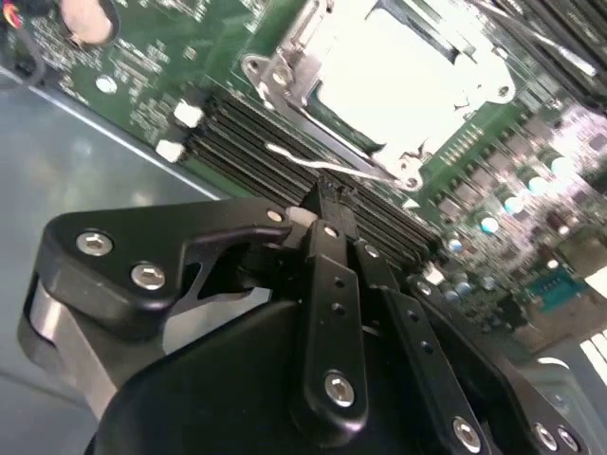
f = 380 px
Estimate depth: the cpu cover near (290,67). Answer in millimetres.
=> Approximately 157 mm.
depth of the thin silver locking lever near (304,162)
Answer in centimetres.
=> The camera is 18.6 cm from the thin silver locking lever near (304,162).
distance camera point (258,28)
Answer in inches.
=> It's roughly 6.1 in from the lens.
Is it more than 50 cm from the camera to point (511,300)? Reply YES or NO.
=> NO.
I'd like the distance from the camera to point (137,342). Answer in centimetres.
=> About 6.9 cm from the camera.
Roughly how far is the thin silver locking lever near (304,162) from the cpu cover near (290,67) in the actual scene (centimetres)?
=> About 4.6 cm.
